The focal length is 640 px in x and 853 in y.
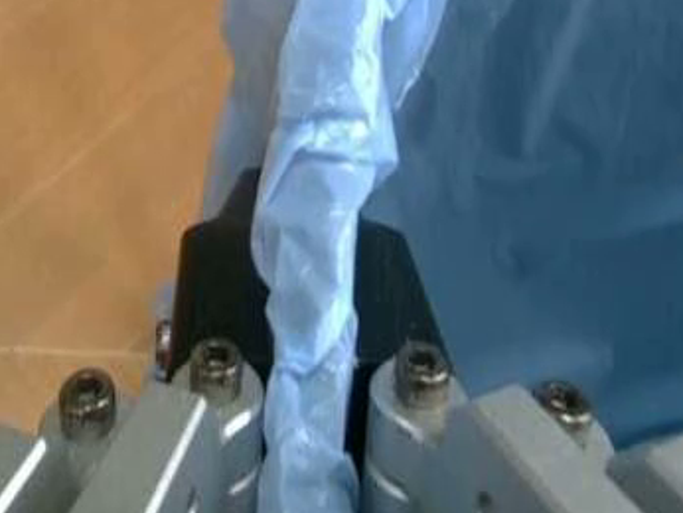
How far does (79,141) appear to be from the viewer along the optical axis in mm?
591

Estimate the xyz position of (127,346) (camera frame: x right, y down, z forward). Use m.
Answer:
(-0.183, 0.058, 0.534)

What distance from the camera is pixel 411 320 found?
0.108 m

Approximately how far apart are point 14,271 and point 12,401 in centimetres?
8.9

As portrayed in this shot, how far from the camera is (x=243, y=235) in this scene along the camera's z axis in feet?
0.368

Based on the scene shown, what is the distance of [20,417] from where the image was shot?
18.72 inches

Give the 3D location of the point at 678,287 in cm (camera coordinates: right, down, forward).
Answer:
(10.0, 0.6, 21.4)

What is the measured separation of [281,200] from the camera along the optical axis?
92mm

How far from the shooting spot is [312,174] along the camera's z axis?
0.299 feet

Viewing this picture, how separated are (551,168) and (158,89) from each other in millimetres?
529

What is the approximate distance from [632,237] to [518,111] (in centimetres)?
4.9

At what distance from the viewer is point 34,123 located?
0.579 meters

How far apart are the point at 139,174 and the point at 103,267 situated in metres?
0.087

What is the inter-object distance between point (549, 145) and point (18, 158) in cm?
51.2

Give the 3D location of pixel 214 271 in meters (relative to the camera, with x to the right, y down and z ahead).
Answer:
(-0.022, 0.002, 0.107)

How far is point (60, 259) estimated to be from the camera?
538 mm

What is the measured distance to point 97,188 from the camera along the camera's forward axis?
1.904ft

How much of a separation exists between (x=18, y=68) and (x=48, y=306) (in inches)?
8.13

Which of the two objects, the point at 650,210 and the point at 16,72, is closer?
the point at 650,210
